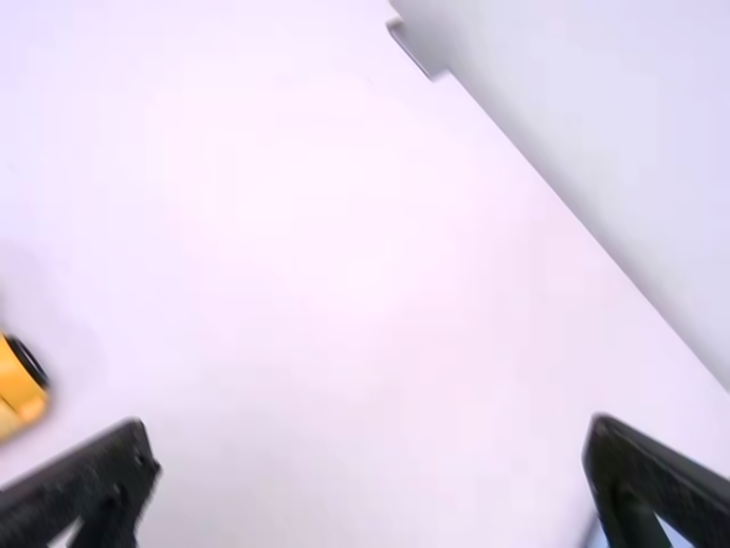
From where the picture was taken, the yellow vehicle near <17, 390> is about 0.18m away.
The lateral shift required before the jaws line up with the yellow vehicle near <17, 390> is 0.14m to the left.
